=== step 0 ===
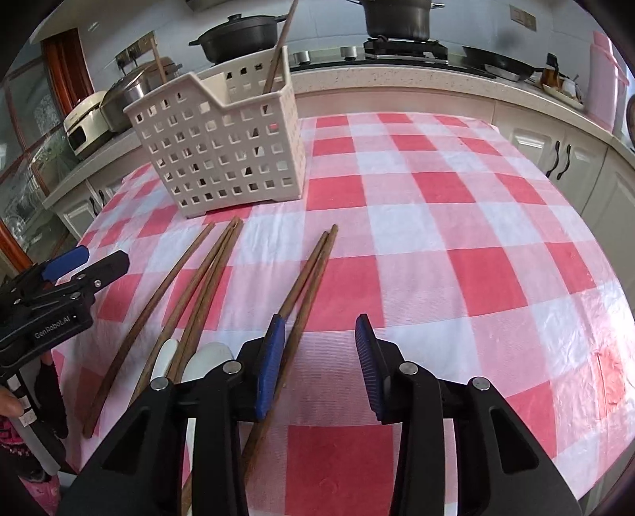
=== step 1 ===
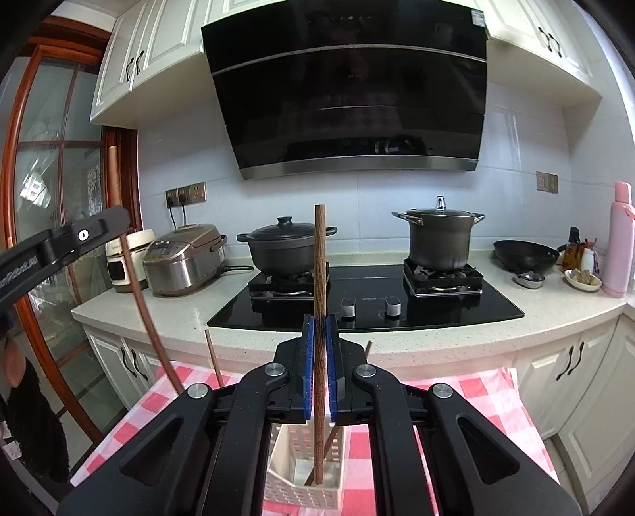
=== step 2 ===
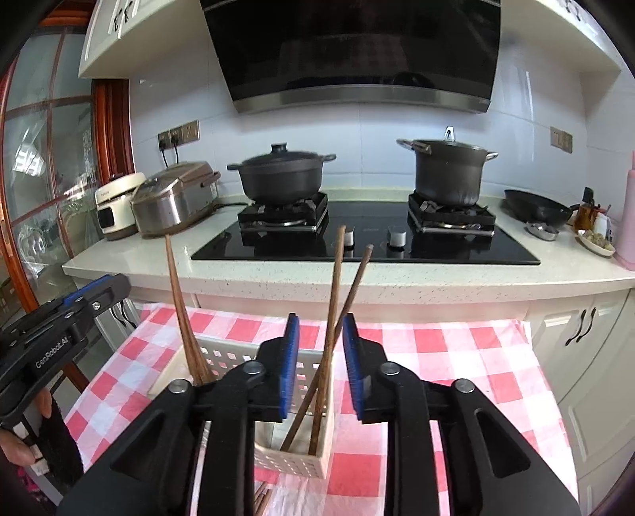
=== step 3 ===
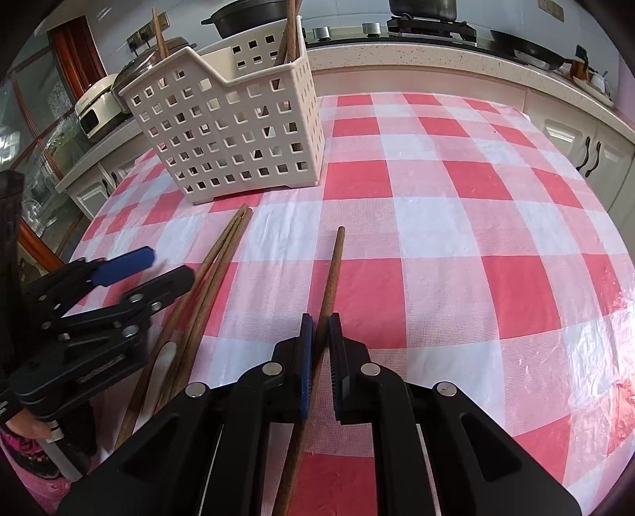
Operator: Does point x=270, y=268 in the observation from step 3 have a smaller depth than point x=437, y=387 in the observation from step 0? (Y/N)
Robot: N
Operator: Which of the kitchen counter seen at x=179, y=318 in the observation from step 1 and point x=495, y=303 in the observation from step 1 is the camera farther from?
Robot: the kitchen counter seen at x=179, y=318 in the observation from step 1
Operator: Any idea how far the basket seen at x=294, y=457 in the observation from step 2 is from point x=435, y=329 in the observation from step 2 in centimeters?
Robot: 34 cm
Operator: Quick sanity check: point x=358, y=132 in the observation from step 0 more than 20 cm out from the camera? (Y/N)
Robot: Y
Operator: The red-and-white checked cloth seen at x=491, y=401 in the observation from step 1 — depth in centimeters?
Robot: 34 cm
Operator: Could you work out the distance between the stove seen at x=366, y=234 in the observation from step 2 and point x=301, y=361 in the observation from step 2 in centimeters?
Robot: 40 cm
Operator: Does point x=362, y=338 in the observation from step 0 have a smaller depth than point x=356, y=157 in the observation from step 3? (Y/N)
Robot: Y
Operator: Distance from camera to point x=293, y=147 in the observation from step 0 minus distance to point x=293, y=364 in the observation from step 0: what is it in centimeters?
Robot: 6 cm
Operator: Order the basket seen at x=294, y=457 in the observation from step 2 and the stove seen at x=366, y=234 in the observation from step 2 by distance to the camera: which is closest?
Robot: the basket
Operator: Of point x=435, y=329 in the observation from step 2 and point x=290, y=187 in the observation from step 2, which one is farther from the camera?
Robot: point x=290, y=187 in the observation from step 2
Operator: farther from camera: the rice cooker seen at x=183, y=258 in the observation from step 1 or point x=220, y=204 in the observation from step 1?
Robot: point x=220, y=204 in the observation from step 1
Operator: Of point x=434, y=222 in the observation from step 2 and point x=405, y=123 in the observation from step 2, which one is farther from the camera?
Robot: point x=405, y=123 in the observation from step 2
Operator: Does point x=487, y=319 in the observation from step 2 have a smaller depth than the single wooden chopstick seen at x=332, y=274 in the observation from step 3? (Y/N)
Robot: N
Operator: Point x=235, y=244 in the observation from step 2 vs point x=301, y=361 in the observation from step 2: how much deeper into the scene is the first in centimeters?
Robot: 35 cm
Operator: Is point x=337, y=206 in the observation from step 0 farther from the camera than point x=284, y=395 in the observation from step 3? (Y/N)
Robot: Y
